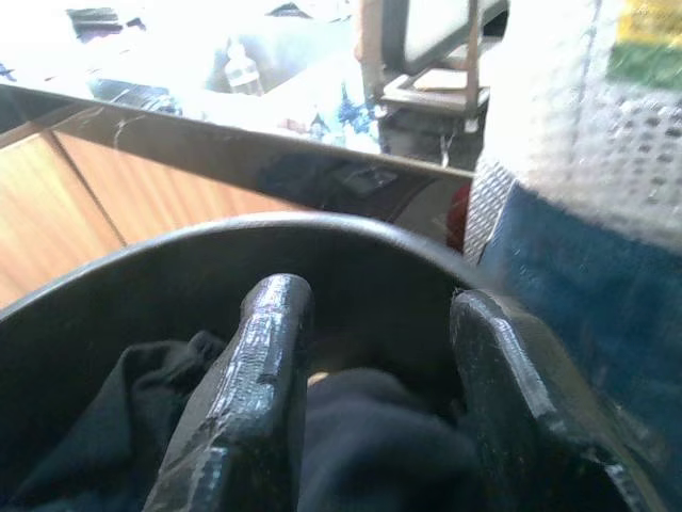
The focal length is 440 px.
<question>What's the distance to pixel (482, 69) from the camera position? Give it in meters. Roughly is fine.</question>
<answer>0.39 meters.</answer>
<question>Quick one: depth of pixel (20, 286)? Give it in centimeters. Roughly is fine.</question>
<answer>97 centimeters.</answer>
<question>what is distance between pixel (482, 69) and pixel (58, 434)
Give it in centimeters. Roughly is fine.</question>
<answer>41 centimeters.</answer>
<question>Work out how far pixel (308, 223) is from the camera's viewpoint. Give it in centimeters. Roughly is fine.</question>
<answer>21 centimeters.</answer>
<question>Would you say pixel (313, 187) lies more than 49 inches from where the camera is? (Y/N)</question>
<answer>N.</answer>
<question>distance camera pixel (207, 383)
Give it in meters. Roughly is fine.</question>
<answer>0.06 meters.</answer>
